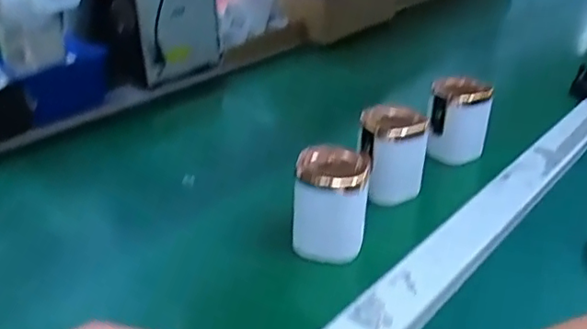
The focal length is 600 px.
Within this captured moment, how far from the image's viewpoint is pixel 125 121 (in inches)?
28.11

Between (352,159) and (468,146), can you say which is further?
(468,146)

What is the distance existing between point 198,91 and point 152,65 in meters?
0.09

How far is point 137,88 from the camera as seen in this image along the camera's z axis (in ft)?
2.35

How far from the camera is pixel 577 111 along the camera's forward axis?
0.70 metres

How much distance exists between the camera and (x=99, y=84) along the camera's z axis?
70.0 cm

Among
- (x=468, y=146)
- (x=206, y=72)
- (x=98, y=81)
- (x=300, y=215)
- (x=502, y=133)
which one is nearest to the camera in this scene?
(x=300, y=215)

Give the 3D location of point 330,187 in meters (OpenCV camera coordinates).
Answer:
(0.027, 0.017, 0.437)

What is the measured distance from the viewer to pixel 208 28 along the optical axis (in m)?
0.76

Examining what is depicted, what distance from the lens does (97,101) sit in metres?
0.70

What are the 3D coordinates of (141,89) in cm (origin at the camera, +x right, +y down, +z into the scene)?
(-18.3, -9.0, 71.8)

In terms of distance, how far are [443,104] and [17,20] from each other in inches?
17.27

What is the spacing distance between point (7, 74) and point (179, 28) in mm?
206

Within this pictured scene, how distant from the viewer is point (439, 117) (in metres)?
0.60

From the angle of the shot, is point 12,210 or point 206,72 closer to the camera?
point 12,210

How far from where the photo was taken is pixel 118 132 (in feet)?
2.28

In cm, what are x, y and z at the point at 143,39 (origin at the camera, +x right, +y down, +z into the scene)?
(-17.4, -14.5, 69.0)

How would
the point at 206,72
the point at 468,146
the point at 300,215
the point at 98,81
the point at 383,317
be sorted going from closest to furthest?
the point at 383,317, the point at 300,215, the point at 468,146, the point at 98,81, the point at 206,72

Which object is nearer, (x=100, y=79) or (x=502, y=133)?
(x=100, y=79)

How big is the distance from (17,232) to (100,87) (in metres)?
0.19

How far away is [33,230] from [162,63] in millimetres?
243

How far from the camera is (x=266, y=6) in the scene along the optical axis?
0.85 meters

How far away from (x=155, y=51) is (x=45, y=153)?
0.560ft
